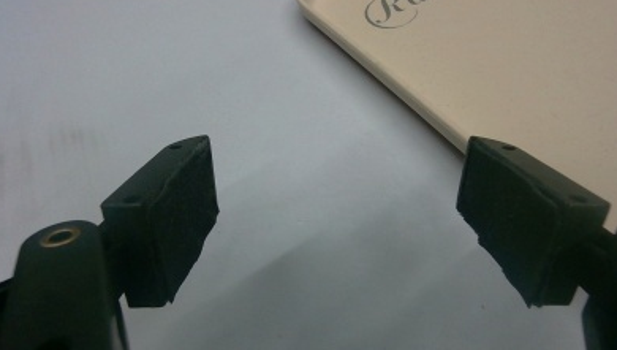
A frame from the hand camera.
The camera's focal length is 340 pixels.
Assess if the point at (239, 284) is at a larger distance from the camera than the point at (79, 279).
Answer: yes
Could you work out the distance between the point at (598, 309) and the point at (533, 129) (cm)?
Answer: 9.3
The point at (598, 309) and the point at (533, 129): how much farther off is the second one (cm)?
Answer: 7.3
